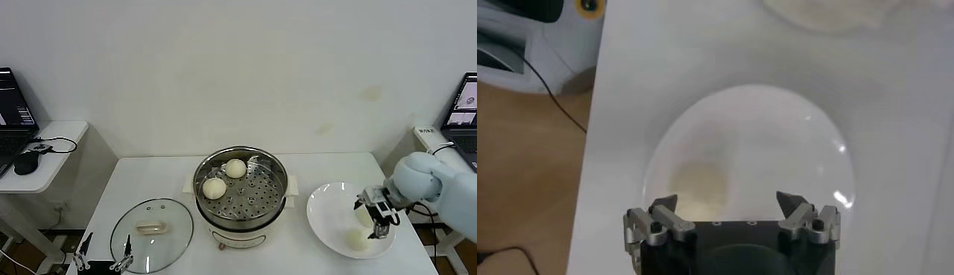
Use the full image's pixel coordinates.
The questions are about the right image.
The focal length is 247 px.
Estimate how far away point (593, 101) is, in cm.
32.2
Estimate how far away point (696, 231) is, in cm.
15.7
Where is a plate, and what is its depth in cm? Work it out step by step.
Pixel: (775, 142)
Opposite edges: (656, 147), (851, 162)
Span in pixels = √((851 − 656)² + (162 − 147)²) = 196 px
True span ≈ 28.8 cm
Distance = focal length × true span / span in pixels = 247 × 28.8 / 196 = 36.3 cm
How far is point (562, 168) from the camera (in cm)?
104.1
